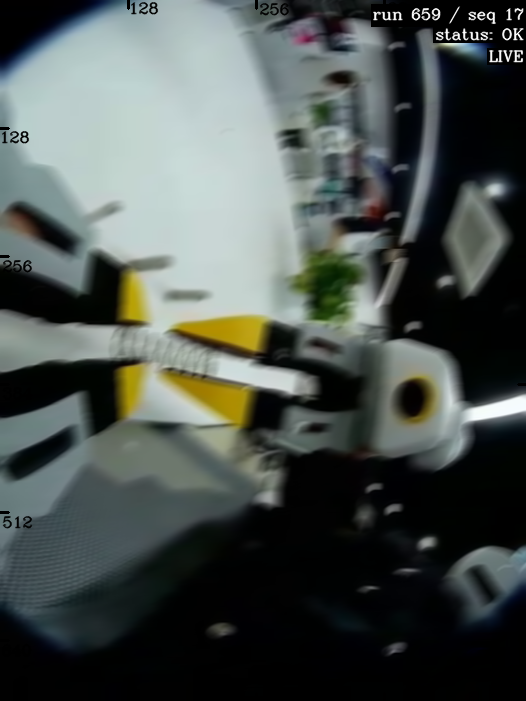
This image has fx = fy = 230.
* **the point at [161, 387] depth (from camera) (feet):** 1
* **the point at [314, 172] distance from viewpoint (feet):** 7
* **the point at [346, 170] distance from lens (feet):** 11
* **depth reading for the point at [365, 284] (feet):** 16
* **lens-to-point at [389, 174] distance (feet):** 10
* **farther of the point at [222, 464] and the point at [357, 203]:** point at [357, 203]
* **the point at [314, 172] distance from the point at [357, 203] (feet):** 8
